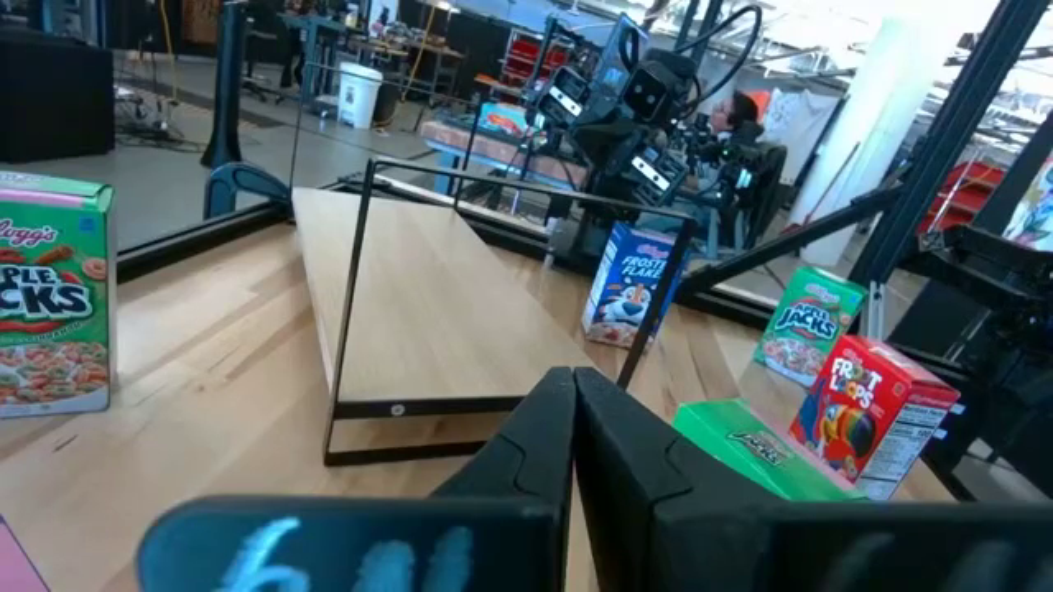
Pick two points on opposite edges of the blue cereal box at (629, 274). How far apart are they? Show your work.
True size ≈ 12.2 cm
Endpoints: (605, 341), (644, 233)
Size in pixels = √((644 − 605)² + (341 − 233)²) = 115 px
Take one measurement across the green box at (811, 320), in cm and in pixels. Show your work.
True size ≈ 12.3 cm
Endpoints: (785, 373), (833, 276)
Size in pixels = √((833 − 785)² + (373 − 276)²) = 108 px
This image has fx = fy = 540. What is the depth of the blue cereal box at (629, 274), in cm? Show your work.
Depth = focal length × true size ÷ size in pixels = 540 × 12.2 ÷ 115 = 57.3 cm
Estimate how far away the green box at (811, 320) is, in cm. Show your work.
Depth = focal length × true size ÷ size in pixels = 540 × 12.3 ÷ 108 = 61.5 cm
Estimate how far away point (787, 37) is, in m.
4.372
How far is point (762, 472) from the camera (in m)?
0.206
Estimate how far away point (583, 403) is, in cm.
8.9
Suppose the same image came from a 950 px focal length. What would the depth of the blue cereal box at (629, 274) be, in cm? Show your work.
Depth = focal length × true size ÷ size in pixels = 950 × 12.2 ÷ 115 = 100.8 cm
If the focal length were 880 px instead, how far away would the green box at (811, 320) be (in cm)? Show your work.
Depth = focal length × true size ÷ size in pixels = 880 × 12.3 ÷ 108 = 100.2 cm
